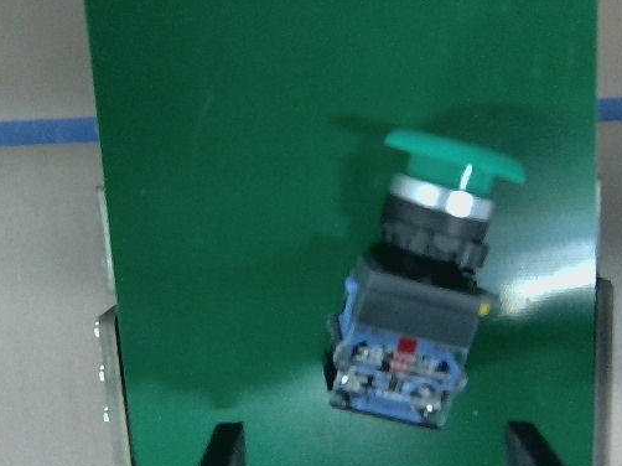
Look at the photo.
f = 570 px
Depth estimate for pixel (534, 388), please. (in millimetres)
Approximately 182 millimetres.

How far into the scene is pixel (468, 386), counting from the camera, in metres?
Approximately 0.182 metres.

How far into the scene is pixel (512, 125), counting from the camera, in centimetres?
Approximately 17.0 centimetres.

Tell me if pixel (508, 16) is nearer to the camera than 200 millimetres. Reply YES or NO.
YES.

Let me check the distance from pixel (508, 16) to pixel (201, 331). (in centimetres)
Approximately 13.1 centimetres.

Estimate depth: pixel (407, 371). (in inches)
Approximately 6.0 inches.

